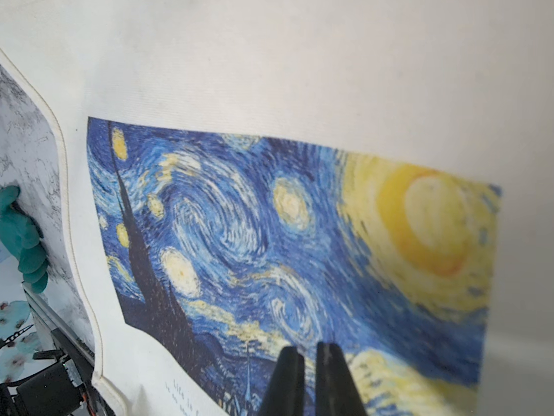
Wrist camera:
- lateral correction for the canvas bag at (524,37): 4 cm to the right
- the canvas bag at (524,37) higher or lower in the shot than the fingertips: higher
